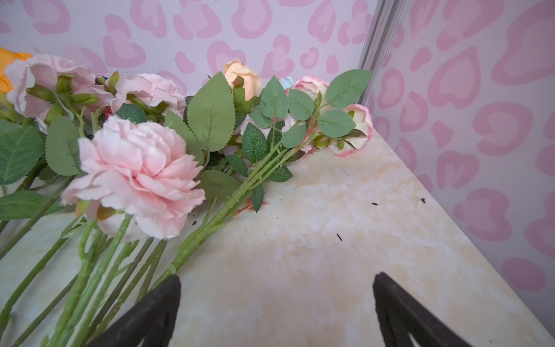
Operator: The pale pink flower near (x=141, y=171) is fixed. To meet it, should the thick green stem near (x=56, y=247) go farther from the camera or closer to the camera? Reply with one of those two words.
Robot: closer
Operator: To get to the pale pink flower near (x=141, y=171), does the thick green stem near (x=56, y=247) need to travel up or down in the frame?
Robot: up
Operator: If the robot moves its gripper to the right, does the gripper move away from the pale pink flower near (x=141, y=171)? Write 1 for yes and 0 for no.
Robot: 1
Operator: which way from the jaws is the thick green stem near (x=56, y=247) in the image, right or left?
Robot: left
